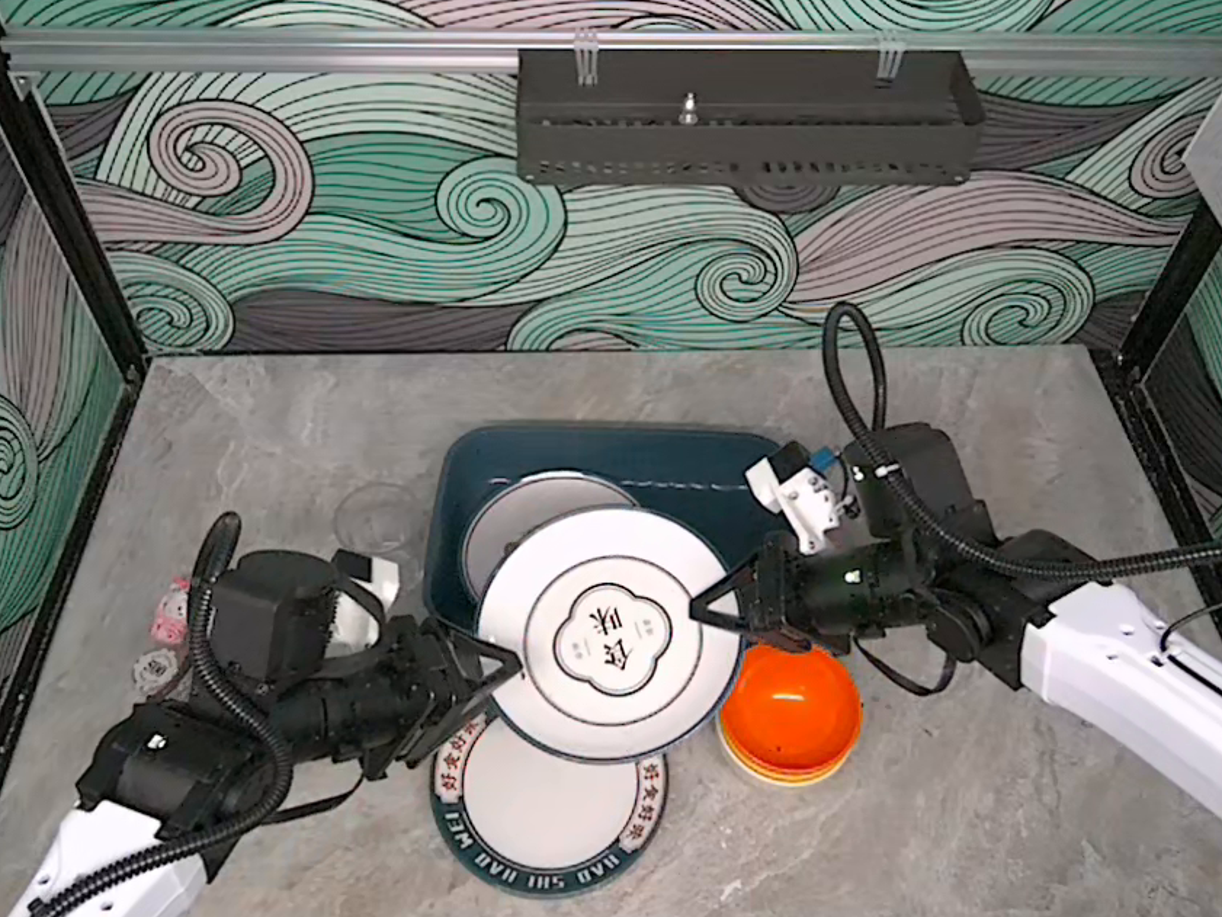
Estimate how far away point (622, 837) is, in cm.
86.1
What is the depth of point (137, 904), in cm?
48.4
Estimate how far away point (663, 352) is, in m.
1.279
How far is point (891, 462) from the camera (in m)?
0.633
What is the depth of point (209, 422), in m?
1.191
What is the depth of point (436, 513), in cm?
102.2
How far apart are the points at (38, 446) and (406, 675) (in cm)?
64.0
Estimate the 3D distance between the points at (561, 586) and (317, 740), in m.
0.246
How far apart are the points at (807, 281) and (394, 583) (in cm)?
68.2
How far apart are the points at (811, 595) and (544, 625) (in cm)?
20.7
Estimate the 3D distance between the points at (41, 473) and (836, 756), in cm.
83.2
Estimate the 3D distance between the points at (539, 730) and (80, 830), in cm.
31.8
